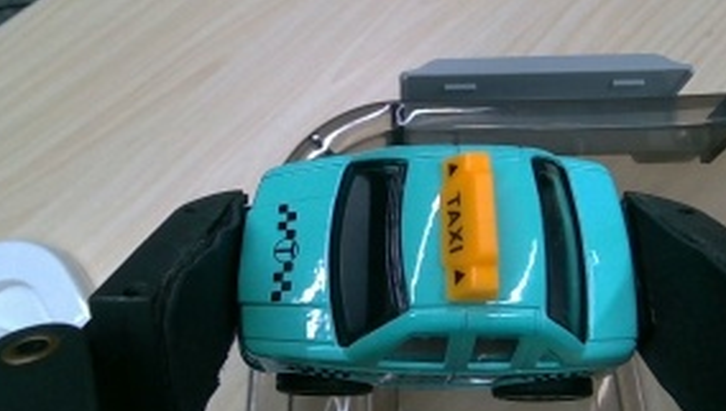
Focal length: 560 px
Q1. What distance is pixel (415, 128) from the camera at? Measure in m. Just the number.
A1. 0.154

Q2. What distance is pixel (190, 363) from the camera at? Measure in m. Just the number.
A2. 0.074

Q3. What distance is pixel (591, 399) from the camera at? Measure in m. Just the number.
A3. 0.243

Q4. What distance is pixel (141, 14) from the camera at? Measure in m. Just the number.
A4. 0.333

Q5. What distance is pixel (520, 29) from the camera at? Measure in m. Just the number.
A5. 0.313

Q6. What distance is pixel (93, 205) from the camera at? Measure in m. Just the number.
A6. 0.290

